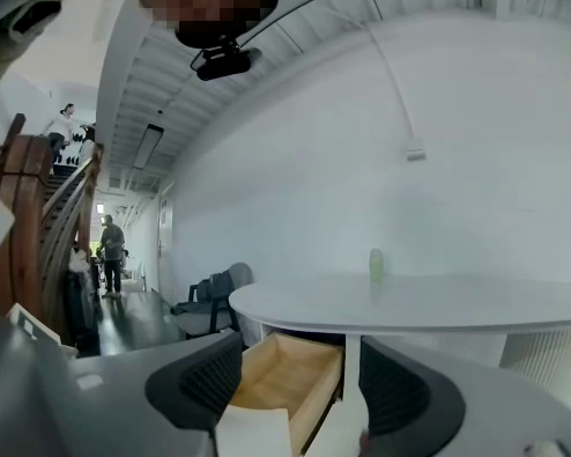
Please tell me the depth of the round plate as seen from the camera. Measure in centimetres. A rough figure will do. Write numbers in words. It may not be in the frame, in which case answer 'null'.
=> null
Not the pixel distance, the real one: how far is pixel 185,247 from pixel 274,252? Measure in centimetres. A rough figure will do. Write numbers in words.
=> One hundred fifty-three centimetres.
